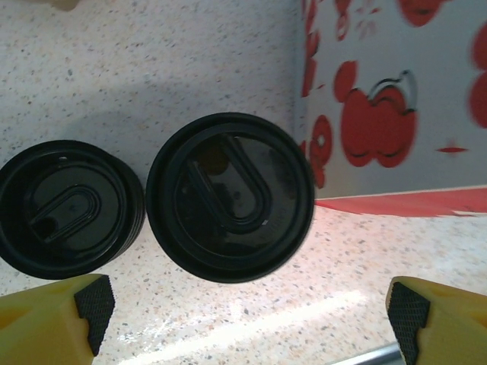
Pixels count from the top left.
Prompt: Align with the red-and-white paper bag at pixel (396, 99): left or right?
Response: right

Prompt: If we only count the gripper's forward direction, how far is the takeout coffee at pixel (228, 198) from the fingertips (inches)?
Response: around 2in

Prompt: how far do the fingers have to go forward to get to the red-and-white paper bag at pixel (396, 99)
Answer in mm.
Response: around 63mm

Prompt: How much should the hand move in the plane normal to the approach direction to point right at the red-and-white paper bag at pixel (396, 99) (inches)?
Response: right: 2in / up: 2in

